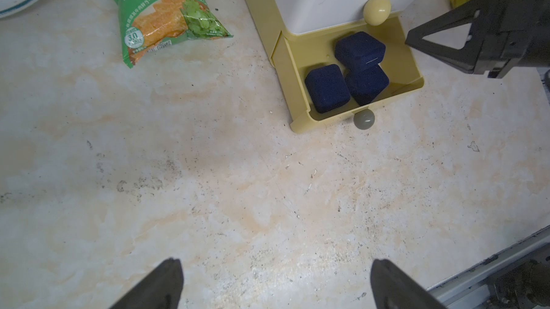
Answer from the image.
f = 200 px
**Describe the move, relative to the hand, that would put the fingertips at the open yellow drawer at (289, 81). Answer in a sentence.**
26 millimetres right, 41 millimetres up and 211 millimetres forward to get there.

